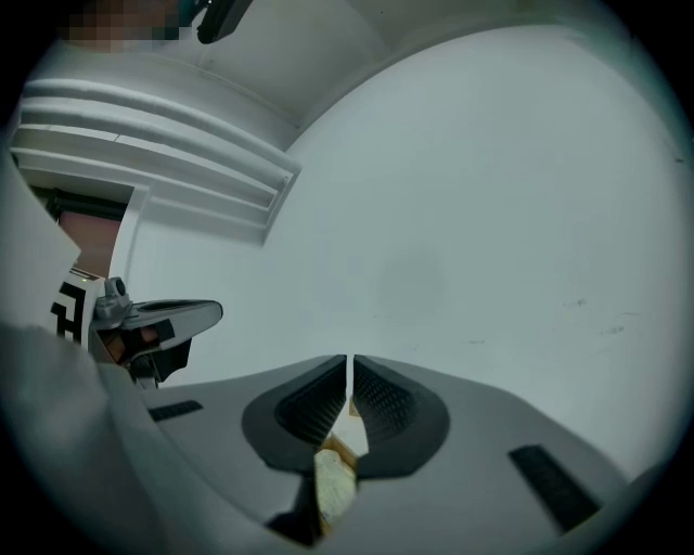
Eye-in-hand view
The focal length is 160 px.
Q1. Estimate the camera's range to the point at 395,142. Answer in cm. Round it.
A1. 43

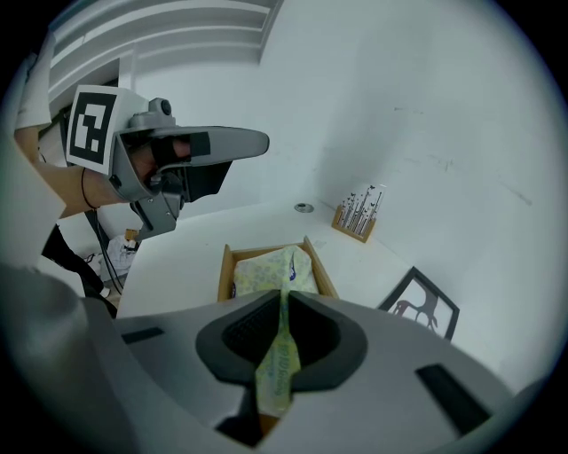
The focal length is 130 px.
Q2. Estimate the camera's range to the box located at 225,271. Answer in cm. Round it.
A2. 14

